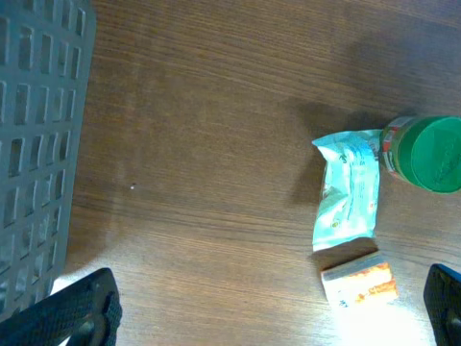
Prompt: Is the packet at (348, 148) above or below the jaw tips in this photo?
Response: Above.

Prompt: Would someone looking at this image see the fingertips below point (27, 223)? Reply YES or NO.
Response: YES.

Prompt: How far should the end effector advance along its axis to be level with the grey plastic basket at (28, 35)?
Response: 16.2 centimeters.

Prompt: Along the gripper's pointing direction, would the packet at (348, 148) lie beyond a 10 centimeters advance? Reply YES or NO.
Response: YES.

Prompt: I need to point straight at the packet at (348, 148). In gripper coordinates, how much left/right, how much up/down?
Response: Right by 7.1 centimeters and down by 3.7 centimeters.

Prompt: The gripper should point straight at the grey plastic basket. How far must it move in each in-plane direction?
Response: Left by 16.9 centimeters and up by 6.4 centimeters.

